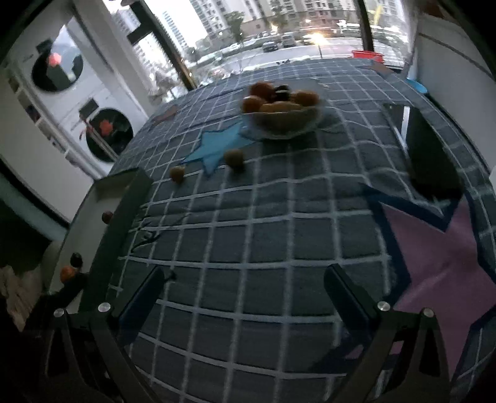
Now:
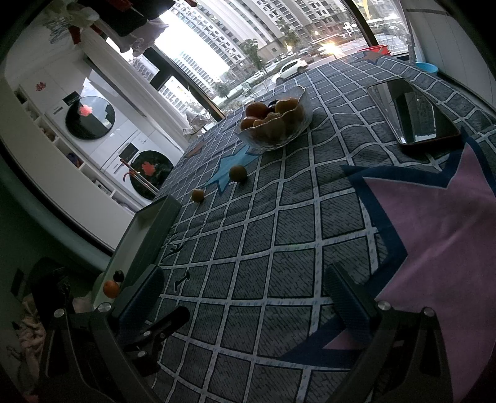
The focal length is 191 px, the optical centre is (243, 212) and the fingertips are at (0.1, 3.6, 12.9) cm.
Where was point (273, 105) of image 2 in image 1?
[284, 92]
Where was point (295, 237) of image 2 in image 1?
[314, 252]
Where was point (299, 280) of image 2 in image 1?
[320, 298]
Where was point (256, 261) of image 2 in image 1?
[269, 272]
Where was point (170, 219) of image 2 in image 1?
[140, 196]
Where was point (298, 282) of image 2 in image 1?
[319, 300]
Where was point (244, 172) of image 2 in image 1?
[241, 159]
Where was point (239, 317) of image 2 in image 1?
[254, 333]
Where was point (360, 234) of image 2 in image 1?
[375, 259]
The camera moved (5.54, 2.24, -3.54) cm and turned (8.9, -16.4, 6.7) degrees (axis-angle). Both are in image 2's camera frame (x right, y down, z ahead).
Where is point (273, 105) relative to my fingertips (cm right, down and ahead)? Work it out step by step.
In image 1: (284, 92)
Lens distortion: large, but it has little effect on this depth
Without the rotation = (284, 92) rotated by (-8.9, 16.4, -6.7) degrees = (327, 114)
Disparity in x = 327 − 273 = 54 px
Pixels from centre = 327 − 243 = 84 px
Depth = (focal length × move right − pixels from centre × move ahead) / disparity = (191 × 5.54 − 84 × (-3.54)) / 54 = (1058.14 − (-297.36)) / 54 = 1355.5 / 54 = 25.1 cm
Right of the camera ≈ 4.6 cm
Down from the camera ≈ -15.9 cm
From the fingertips = (right, down, depth) − fingertips = (4.6, -15.9, 25.1) − (0.1, 3.6, 12.9) = (4.5, -19.5, 12.2) cm
Between the fingers? no
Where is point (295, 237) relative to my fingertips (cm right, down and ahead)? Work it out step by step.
In image 1: (314, 252)
Lens distortion: small
Without the rotation = (314, 252) rotated by (-8.9, 16.4, -6.7) degrees = (399, 280)
Disparity in x = 399 − 295 = 104 px
Pixels from centre = 399 − 243 = 156 px
Depth = (focal length × move right − pixels from centre × move ahead) / disparity = (191 × 5.54 − 156 × (-3.54)) / 104 = (1058.14 − (-552.24)) / 104 = 1610.38 / 104 = 15.5 cm
Right of the camera ≈ 4.4 cm
Down from the camera ≈ 2.1 cm
From the fingertips = (right, down, depth) − fingertips = (4.4, 2.1, 15.5) − (0.1, 3.6, 12.9) = (4.3, -1.5, 2.6) cm
Between the fingers? no
